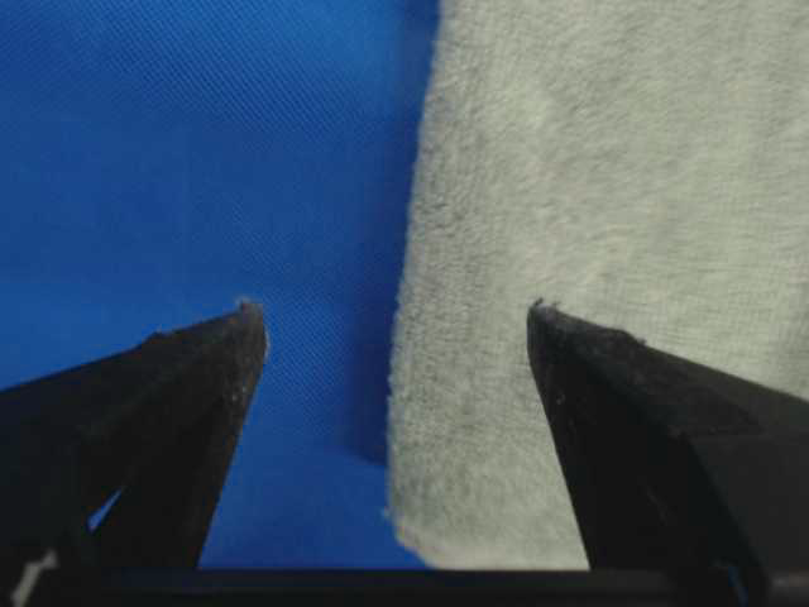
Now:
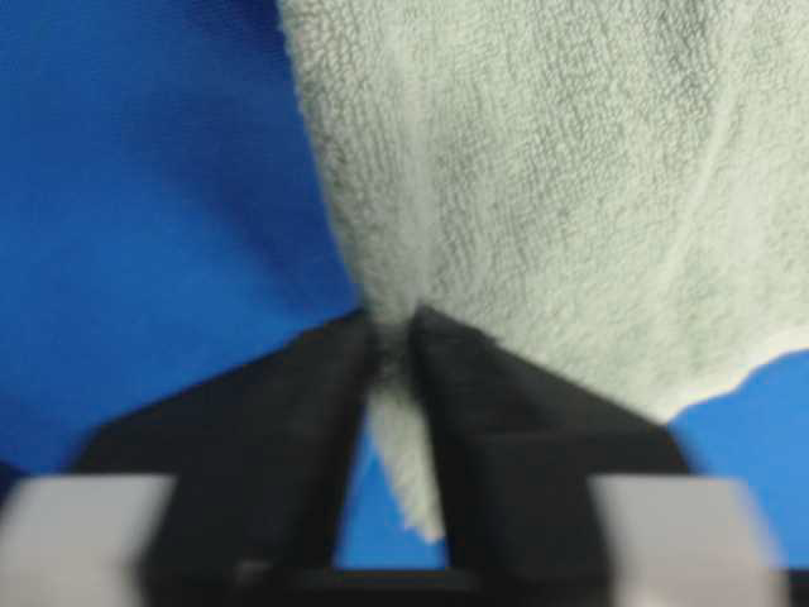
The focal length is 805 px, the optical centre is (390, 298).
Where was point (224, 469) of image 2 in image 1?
on the gripper
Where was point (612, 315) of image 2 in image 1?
out of view
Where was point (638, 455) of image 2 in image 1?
on the gripper
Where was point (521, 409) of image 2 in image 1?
on the gripper
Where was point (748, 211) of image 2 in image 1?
out of view
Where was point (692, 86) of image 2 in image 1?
out of view
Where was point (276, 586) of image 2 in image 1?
on the gripper
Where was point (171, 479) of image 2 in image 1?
on the gripper
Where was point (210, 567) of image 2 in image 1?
on the gripper
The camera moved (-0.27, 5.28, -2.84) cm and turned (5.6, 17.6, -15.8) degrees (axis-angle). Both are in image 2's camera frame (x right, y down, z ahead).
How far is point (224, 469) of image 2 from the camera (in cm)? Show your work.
Same point in image 1: it moves with the camera, so can't triangulate
Depth ~ 8.9 cm
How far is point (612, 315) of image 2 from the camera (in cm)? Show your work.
Same point in image 1: out of view, so can't triangulate
Depth ~ 20.3 cm
